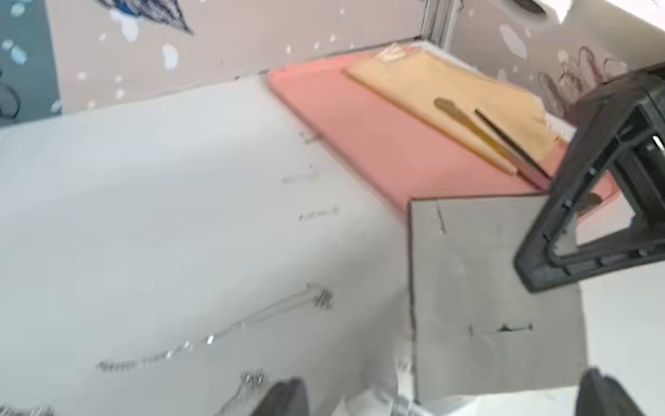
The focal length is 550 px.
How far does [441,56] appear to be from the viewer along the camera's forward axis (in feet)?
2.76

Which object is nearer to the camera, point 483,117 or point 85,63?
point 85,63

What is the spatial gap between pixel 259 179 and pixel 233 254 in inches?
3.79

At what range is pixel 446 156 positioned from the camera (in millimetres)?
614

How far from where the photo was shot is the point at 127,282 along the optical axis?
0.45m

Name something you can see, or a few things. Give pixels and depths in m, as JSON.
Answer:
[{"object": "flat grey foam insert", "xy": [491, 297], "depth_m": 0.215}]

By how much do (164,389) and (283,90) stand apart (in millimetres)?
363

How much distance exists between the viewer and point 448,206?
0.700ft

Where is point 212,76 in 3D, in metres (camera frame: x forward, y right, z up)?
(0.717, -0.144, 0.158)

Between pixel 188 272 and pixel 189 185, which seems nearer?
pixel 188 272

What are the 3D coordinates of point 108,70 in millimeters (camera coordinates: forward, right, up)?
(633, -232, 143)

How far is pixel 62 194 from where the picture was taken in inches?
19.95

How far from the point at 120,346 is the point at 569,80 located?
0.66 metres

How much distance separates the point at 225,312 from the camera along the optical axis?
1.426ft

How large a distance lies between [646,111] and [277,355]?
0.29m

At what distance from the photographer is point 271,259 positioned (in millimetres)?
475

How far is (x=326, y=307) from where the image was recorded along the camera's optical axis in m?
0.44

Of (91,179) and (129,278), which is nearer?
(129,278)
